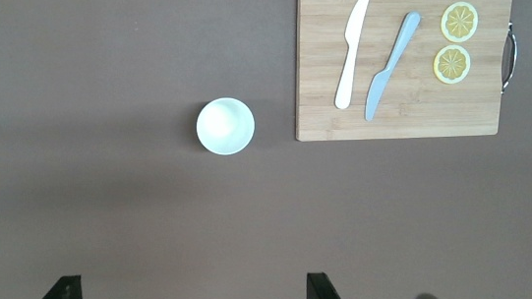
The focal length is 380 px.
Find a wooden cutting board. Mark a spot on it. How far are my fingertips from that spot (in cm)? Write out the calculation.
Where the fingertips would meet: at (194, 279), depth ≈ 16.4 cm
Wooden cutting board: at (419, 105), depth ≈ 59.2 cm
Forward = object depth - fingertip depth = 59.2 - 16.4 = 42.8 cm
Right of the fingertips ≈ 32.4 cm
Down from the fingertips ≈ -11.5 cm
Straight-line distance = sqrt(forward^2 + right^2 + down^2) = sqrt(42.8^2 + 32.4^2 + (-11.5)^2) = 54.9 cm
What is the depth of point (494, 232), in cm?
65.5
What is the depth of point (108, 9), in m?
0.547
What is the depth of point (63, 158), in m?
0.576
